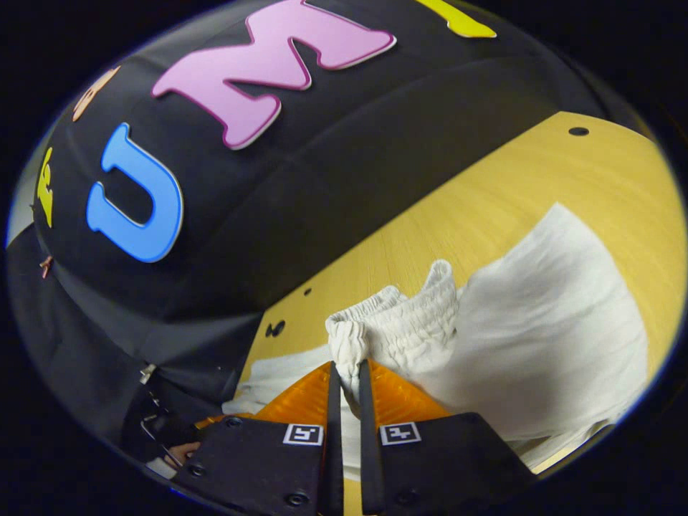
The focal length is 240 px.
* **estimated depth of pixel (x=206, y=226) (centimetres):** 45.2
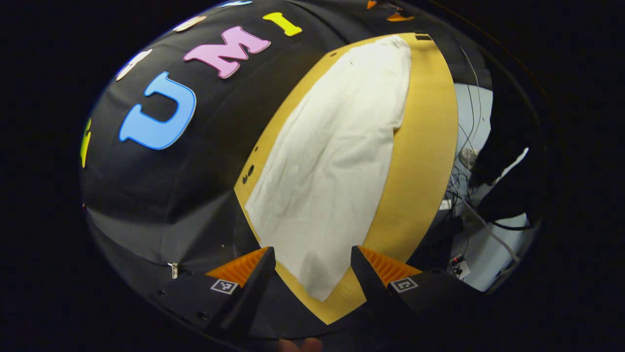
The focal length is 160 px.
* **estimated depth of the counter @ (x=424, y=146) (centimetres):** 17.5
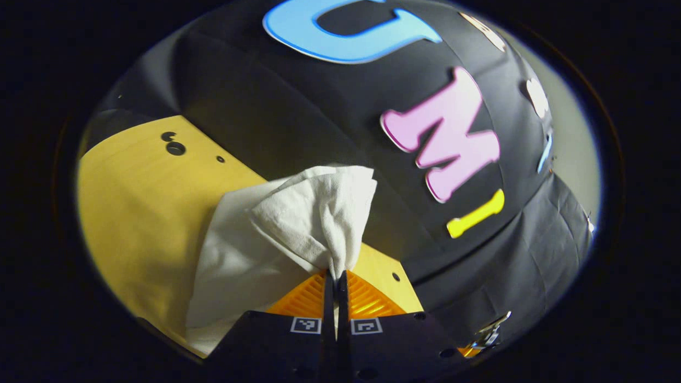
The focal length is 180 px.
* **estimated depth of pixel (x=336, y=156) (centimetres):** 38.5
